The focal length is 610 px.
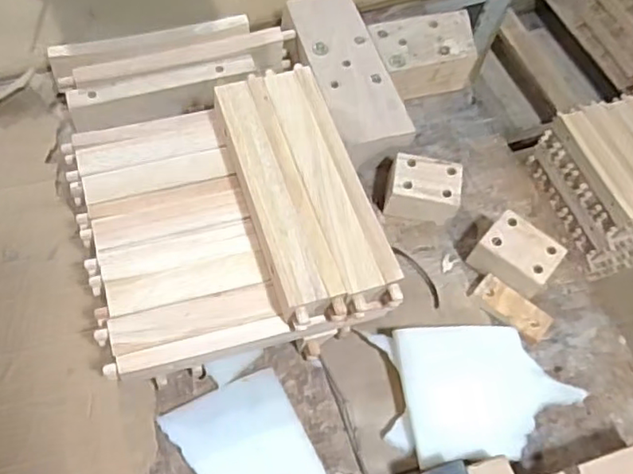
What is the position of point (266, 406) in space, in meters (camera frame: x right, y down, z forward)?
(-0.048, 0.159, 0.574)

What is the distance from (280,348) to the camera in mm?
618

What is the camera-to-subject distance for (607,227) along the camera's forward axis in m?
1.30

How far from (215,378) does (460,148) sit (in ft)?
1.34

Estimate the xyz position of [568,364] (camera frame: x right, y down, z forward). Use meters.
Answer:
(0.248, 0.127, 0.645)

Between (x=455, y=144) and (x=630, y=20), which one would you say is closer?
(x=455, y=144)

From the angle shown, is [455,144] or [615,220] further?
[615,220]

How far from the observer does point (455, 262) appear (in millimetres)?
683

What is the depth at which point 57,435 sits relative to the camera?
546mm

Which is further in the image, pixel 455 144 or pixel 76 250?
pixel 455 144

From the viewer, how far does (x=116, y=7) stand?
2.608 feet

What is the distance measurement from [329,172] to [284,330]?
0.15m

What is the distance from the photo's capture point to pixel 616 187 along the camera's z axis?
1271 mm

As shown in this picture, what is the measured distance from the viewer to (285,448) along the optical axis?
0.55 m

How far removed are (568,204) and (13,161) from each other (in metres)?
1.13

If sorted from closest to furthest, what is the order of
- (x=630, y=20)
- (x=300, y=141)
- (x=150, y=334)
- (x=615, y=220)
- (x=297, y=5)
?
(x=150, y=334) → (x=300, y=141) → (x=297, y=5) → (x=615, y=220) → (x=630, y=20)

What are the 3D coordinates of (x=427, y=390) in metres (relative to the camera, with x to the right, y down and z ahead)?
(0.102, 0.143, 0.586)

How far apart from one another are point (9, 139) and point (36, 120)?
0.04m

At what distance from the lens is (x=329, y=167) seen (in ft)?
1.91

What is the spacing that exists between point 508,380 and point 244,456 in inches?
10.32

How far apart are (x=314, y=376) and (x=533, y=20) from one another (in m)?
1.91

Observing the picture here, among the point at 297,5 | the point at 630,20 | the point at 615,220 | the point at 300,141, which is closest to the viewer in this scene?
the point at 300,141

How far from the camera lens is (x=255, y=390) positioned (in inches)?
22.99
